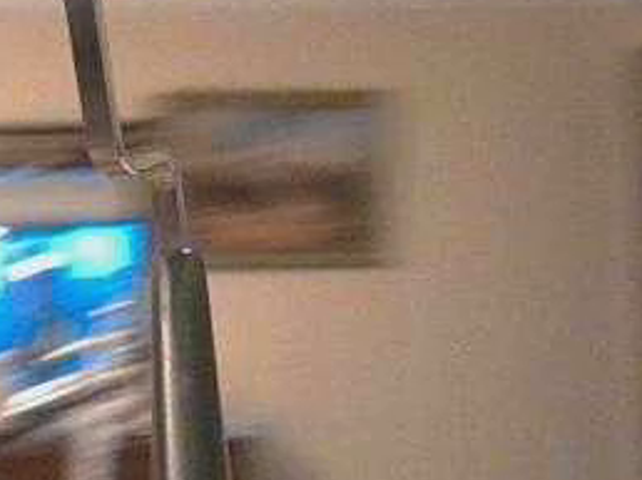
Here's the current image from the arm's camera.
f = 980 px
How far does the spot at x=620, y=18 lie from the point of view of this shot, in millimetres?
3717 mm.
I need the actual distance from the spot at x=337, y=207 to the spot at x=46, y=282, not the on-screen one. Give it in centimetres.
102 cm.
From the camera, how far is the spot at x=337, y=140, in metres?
3.44 m.
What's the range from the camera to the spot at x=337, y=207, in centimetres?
344 cm.
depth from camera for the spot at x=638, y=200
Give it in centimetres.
369 cm.
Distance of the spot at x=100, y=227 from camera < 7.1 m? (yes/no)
Yes.
